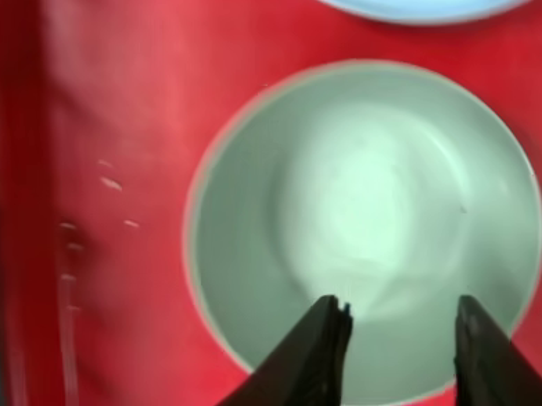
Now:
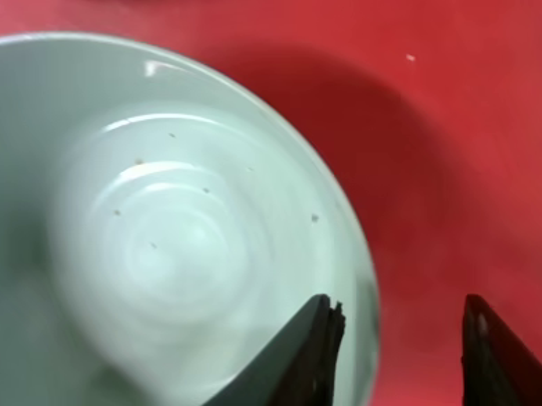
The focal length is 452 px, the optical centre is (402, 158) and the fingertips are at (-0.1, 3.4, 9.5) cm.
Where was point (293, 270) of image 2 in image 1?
[436, 242]
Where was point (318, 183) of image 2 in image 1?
[476, 189]
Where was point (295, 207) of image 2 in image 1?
[454, 199]
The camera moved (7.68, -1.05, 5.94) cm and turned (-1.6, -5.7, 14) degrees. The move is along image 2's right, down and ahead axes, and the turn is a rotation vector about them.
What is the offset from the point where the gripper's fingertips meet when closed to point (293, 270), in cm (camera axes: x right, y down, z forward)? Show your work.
In image 1: (436, 242)
Lens distortion: small
Without the rotation = (436, 242) rotated by (1.6, 5.7, -14) degrees = (499, 214)
Disparity in x = 499 − 293 = 206 px
Pixels from centre = 499 − 402 = 97 px
Depth = (focal length × move right − pixels from centre × move ahead) ÷ disparity = (452 × 7.68 − 97 × 5.94) ÷ 206 = (3471.36 − 576.18) ÷ 206 = 2895.18 ÷ 206 = 14.1 cm
Right of the camera = (x − centre x) × depth ÷ focal length = (293 − 402) × 14.1 ÷ 452 = -3.4 cm
Down from the camera = (y − centre y) × depth ÷ focal length = (270 − 158) × 14.1 ÷ 452 = 3.5 cm
From the fingertips = (right, down, depth) − fingertips = (-3.4, 3.5, 14.1) − (-0.1, 3.4, 9.5) = (-3.3, 0.1, 4.6) cm
Is that point where the fingertips would close? no
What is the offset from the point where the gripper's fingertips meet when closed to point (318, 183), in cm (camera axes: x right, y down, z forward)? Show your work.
In image 1: (476, 189)
Lens distortion: small
Without the rotation = (476, 189) rotated by (1.6, 5.7, -14) degrees = (526, 152)
Disparity in x = 526 − 318 = 208 px
Pixels from centre = 526 − 402 = 124 px
Depth = (focal length × move right − pixels from centre × move ahead) ÷ disparity = (452 × 7.68 − 124 × 5.94) ÷ 208 = (3471.36 − 736.56) ÷ 208 = 2734.8 ÷ 208 = 13.1 cm
Right of the camera = (x − centre x) × depth ÷ focal length = (318 − 402) × 13.1 ÷ 452 = -2.4 cm
Down from the camera = (y − centre y) × depth ÷ focal length = (183 − 158) × 13.1 ÷ 452 = 0.7 cm
From the fingertips = (right, down, depth) − fingertips = (-2.4, 0.7, 13.1) − (-0.1, 3.4, 9.5) = (-2.3, -2.7, 3.6) cm
Is that point where the fingertips would close? no
